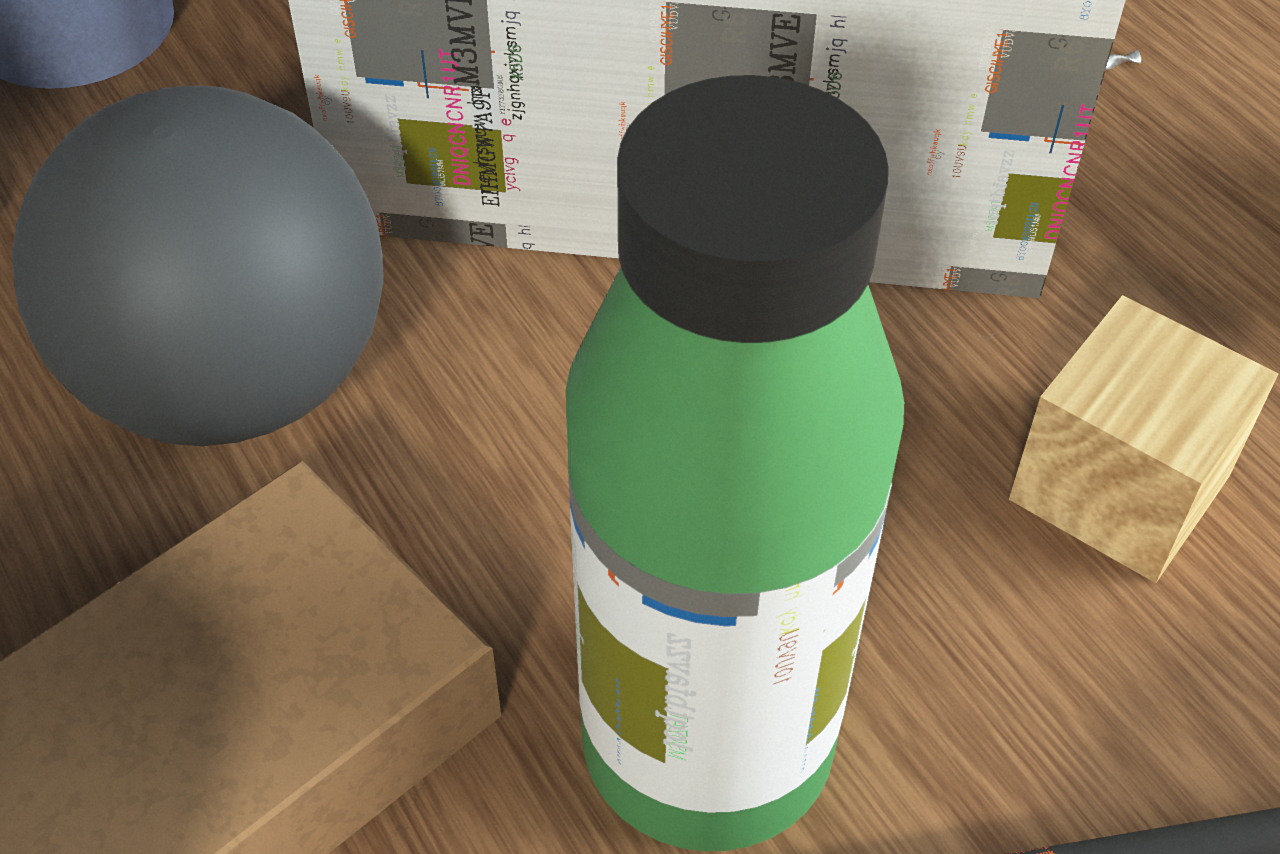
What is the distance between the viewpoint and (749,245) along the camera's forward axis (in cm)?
17.4

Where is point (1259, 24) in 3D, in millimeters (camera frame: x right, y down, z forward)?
(153, -100, 407)

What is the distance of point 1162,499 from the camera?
0.949ft

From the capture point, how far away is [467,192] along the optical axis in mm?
345

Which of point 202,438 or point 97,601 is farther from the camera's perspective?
point 202,438

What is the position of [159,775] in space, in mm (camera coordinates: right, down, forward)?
(-74, 54, 253)

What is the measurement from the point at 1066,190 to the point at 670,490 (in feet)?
0.52

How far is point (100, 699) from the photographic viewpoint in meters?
0.26

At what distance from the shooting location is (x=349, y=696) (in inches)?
10.31

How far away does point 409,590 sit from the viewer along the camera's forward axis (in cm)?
27.4

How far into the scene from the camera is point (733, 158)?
182 mm

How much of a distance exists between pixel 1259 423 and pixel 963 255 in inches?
2.67

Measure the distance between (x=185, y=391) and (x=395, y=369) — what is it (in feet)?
0.20

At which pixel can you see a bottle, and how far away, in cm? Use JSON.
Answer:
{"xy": [730, 459], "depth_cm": 19.4}

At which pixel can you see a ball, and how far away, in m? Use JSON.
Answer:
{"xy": [197, 265], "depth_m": 0.275}

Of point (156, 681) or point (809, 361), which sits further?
point (156, 681)

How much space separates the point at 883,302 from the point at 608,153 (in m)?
0.07

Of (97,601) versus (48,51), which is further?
(48,51)

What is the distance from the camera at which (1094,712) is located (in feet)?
0.95
